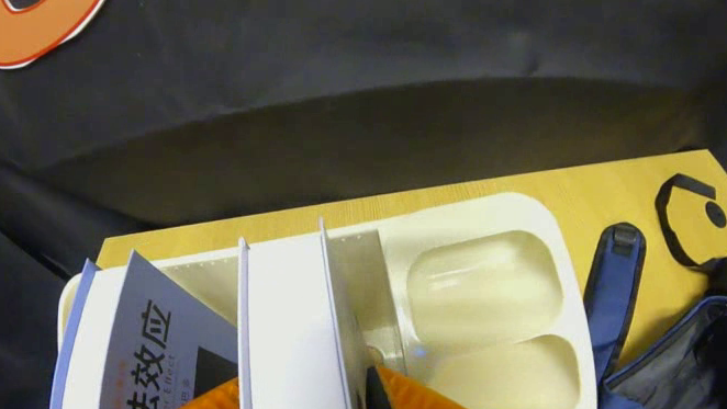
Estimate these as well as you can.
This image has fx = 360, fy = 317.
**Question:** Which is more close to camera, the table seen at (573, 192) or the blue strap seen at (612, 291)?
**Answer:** blue strap

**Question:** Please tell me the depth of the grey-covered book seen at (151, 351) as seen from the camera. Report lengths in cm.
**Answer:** 11.3

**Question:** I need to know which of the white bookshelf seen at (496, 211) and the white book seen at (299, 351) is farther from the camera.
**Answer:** white bookshelf

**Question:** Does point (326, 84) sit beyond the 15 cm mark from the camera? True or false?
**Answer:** True

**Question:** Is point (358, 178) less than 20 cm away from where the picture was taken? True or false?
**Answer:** False

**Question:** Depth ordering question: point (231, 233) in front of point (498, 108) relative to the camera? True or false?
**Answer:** False

